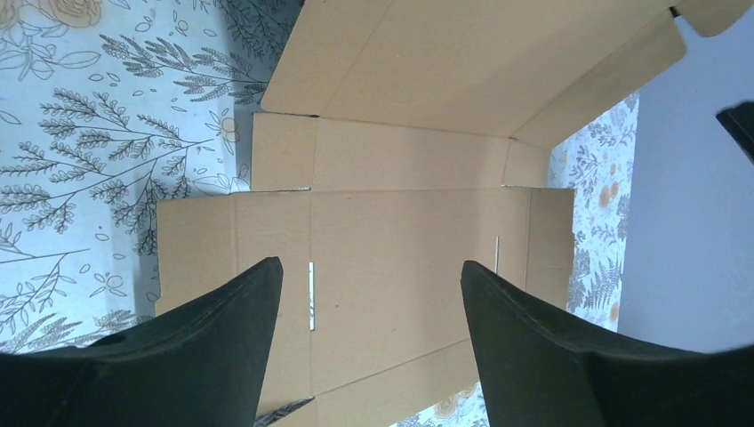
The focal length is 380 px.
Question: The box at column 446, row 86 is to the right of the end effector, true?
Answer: yes

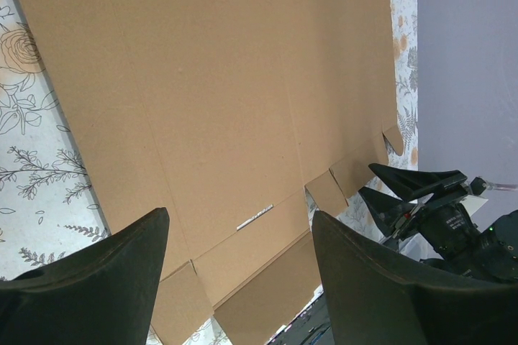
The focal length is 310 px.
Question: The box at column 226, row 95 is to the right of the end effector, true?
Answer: no

